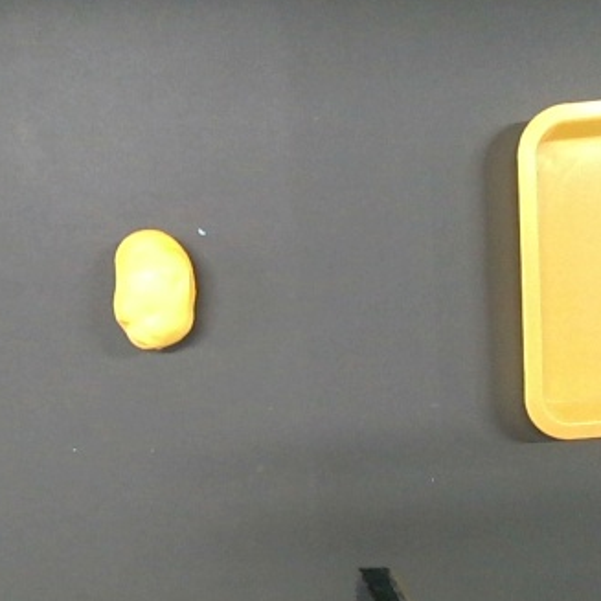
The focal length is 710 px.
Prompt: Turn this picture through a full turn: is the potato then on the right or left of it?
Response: Left

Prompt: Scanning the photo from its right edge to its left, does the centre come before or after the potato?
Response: Before

